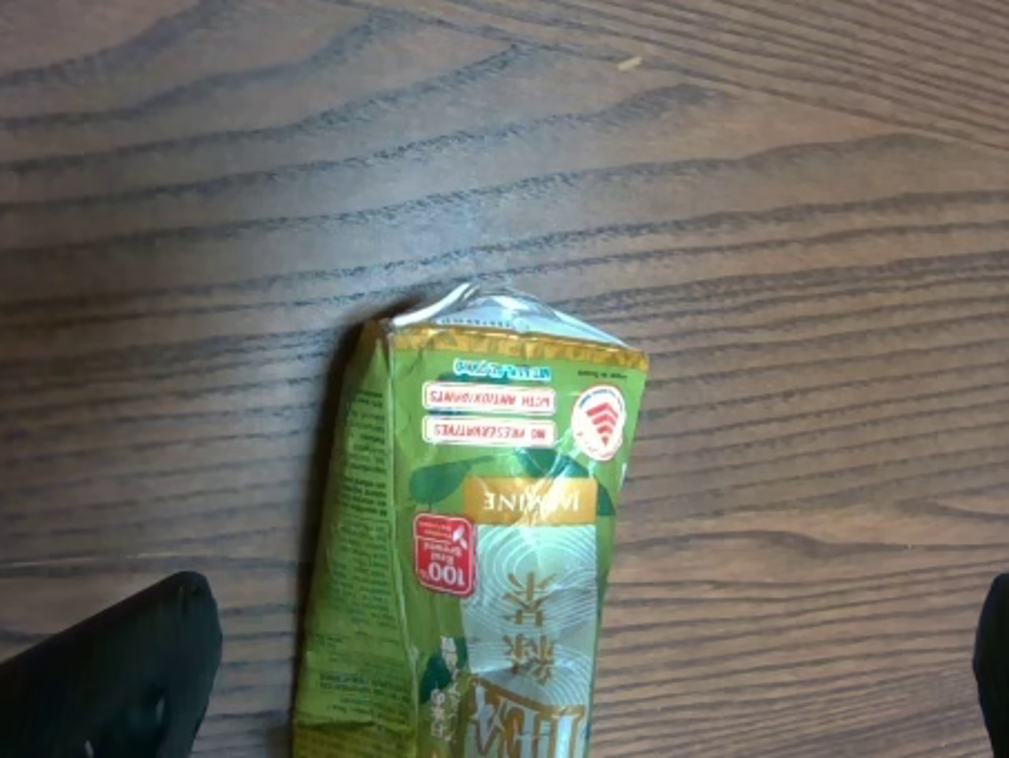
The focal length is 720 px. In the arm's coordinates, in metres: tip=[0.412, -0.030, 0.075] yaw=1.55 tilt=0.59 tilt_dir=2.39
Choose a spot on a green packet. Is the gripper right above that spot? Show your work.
Green packet: pixel (490, 403)
Spot straight below the gripper: (492, 540)
Gap right in the picture: about 0.000 m
Gap up in the picture: about 0.025 m
Picture right, in the arm's axes = (cos(yaw), sin(yaw)) = (cos(1.55), sin(1.55)) = (0.021, 1.000)
Picture up, in the arm's axes = (-sin(yaw), cos(yaw)) = (-1.000, 0.021)
Move = gap right * picture right + gap up * picture up = 0.000 * (0.021, 1.000) + 0.025 * (-1.000, 0.021) = (-0.025, 0.001) m
Goal = tip + move = (0.412, -0.030) + (-0.025, 0.001) = (0.387, -0.029) m
Length of the move = sqrt((-0.025)^2 + 0.001^2) = 0.025 m
Lined up (within 0.02 m)? 0.025 >= 0.02, so no
